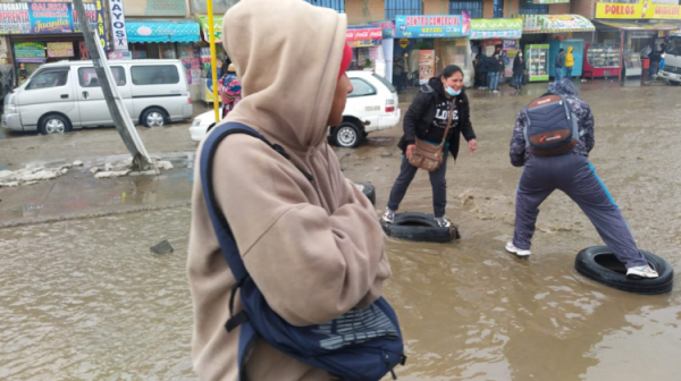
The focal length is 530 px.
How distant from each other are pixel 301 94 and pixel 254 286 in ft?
1.55

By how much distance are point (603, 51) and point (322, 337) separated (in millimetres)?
29271

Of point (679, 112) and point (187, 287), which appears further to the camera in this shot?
point (679, 112)

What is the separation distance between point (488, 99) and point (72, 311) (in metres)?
17.6

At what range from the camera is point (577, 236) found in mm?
5551

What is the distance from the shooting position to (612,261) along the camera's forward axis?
4.79 metres

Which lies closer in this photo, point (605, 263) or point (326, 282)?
point (326, 282)

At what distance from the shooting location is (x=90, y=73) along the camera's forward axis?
44.5 ft

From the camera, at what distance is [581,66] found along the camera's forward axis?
2633 centimetres

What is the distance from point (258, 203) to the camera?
3.75 ft

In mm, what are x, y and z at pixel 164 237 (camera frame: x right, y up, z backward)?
(-1852, -494, -5559)

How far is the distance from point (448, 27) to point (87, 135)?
1560 cm

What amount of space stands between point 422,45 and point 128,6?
12290 millimetres

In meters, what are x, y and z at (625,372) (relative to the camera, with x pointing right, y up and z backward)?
(1.70, -1.09, -3.16)

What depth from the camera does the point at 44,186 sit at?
7.75 m

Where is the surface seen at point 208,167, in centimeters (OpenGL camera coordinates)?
(-30, 5, -120)

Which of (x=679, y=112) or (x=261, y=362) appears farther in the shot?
(x=679, y=112)

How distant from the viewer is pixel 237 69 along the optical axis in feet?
4.47

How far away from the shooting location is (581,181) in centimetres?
431

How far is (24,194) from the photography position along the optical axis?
7.37 metres

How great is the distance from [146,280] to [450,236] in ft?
9.53

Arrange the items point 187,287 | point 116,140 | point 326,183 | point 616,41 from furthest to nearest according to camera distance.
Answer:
point 616,41 > point 116,140 > point 187,287 > point 326,183

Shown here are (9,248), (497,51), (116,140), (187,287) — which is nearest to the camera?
(187,287)
